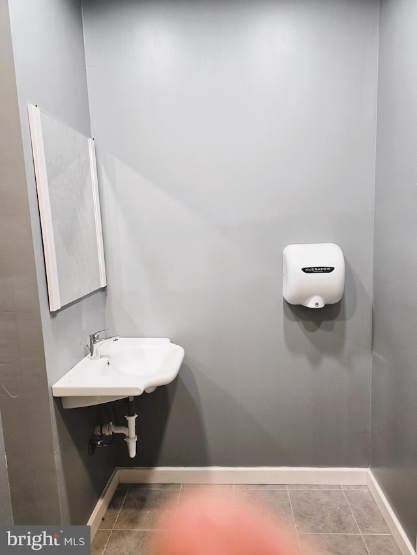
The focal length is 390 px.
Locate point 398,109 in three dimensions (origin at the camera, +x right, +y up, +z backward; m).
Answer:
(0.87, 0.77, -1.78)

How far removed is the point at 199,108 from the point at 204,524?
2.14 meters

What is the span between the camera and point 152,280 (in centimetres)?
218

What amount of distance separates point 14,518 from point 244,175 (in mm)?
1889

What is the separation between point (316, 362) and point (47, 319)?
4.69 ft

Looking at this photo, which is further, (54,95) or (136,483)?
(136,483)

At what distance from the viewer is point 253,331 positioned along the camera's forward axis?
7.15 feet

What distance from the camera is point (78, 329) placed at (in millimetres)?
1843

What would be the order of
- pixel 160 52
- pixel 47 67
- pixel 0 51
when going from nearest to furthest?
pixel 0 51 → pixel 47 67 → pixel 160 52

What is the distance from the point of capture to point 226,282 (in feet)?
7.07

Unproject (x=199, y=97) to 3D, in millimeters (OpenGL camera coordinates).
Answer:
(-50, 943, -2049)

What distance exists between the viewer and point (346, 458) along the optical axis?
7.35ft

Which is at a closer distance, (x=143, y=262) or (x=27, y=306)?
(x=27, y=306)

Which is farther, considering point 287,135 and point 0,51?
point 287,135

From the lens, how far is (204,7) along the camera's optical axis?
199 centimetres

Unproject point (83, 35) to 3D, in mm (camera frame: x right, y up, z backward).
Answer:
(-648, 1260, -2031)

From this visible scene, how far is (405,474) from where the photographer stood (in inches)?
69.8

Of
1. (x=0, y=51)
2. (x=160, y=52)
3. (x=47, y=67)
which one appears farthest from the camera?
(x=160, y=52)

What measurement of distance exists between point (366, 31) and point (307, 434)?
2.17 meters

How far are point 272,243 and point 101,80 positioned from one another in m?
1.25

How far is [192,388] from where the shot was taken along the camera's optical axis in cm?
223

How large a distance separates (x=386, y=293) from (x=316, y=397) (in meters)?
0.71

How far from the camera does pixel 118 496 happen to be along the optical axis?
2197 mm
